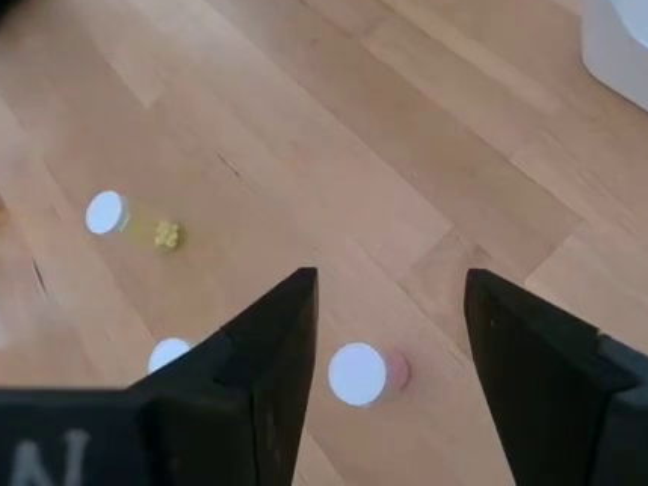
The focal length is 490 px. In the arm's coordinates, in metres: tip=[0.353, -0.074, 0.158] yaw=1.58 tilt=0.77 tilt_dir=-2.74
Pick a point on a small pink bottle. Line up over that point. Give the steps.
Small pink bottle: at (361, 373)
Spot straight below the gripper: (471, 346)
Error right in the image ≈ -0.040 m
Error up in the image ≈ -0.015 m
Image right, in the arm's axes = (cos(yaw), sin(yaw)) = (cos(1.58), sin(1.58)) = (-0.009, 1.000)
Image up, in the arm's axes = (-sin(yaw), cos(yaw)) = (-1.000, -0.009)
Move = error right · image right + error up · image up = -0.040 · (-0.009, 1.000) + (-0.015) · (-1.000, -0.009) = (0.015, -0.040) m
New position = tip + move = (0.353, -0.074) + (0.015, -0.040) = (0.368, -0.114) m
Length of the move = √(0.015² + (-0.040)²) = 0.043 m
Lined up before moving (within 0.02 m)? 0.043 ≥ 0.02, so no
